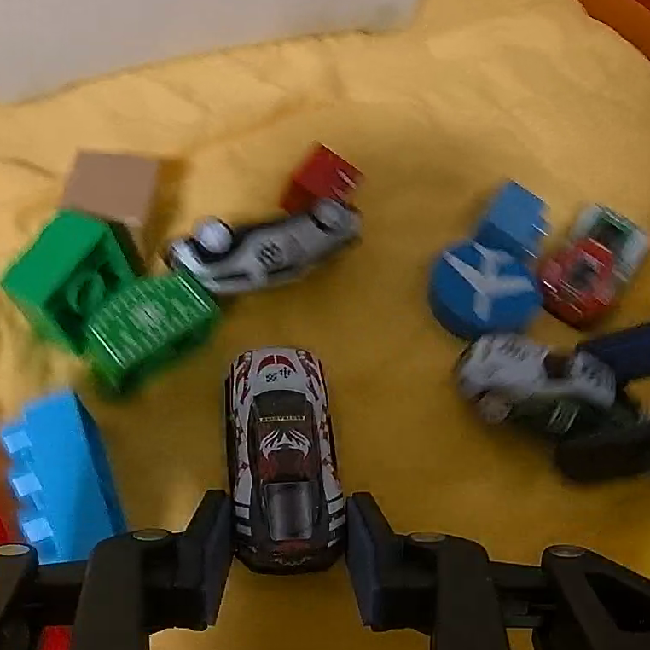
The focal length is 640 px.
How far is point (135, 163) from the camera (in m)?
0.19
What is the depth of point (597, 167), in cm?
26.3
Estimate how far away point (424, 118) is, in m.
0.26
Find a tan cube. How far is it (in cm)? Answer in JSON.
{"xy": [113, 185], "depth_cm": 18.9}
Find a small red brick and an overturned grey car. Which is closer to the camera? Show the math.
Small red brick: at (322, 177), depth ≈ 21.4 cm
Overturned grey car: at (267, 249), depth ≈ 19.0 cm
Comparison: 19.0 < 21.4
Closer: overturned grey car
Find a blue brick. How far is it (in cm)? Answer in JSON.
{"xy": [62, 475], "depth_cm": 14.4}
